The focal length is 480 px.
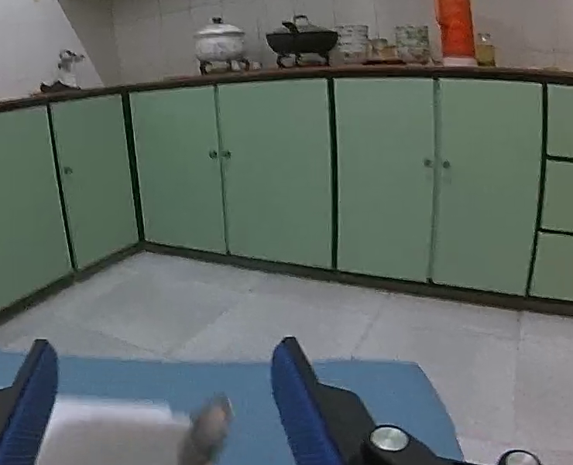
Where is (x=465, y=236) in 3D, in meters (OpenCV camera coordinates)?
(0.617, 0.014, 1.545)

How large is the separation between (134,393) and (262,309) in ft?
4.08

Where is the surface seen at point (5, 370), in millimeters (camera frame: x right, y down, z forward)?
(-267, 140, 392)

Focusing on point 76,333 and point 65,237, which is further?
point 65,237

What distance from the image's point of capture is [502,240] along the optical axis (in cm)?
149.0

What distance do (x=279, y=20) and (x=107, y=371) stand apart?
2.07 meters

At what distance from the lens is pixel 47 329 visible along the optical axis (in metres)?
1.45

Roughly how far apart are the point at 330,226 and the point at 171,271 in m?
0.70

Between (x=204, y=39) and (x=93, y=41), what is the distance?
89.6cm

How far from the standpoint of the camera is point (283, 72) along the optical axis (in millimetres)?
1639

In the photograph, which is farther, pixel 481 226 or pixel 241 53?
pixel 241 53

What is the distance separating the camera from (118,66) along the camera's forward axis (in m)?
2.58

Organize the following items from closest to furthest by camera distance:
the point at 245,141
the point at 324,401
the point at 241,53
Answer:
1. the point at 324,401
2. the point at 245,141
3. the point at 241,53

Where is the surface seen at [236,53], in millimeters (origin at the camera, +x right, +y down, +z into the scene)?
(-191, -772, 1959)

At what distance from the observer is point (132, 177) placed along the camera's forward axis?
2.07 meters

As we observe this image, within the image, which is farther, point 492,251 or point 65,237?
point 65,237

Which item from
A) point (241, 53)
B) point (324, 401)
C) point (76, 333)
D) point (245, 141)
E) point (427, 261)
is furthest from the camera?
point (241, 53)

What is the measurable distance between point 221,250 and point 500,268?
1.13 m

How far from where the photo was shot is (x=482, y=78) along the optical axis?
1361 millimetres

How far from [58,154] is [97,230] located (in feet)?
1.28

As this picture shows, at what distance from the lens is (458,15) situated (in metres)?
1.38

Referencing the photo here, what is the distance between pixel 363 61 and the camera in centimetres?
162.0

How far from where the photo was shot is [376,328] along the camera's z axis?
1.49 m
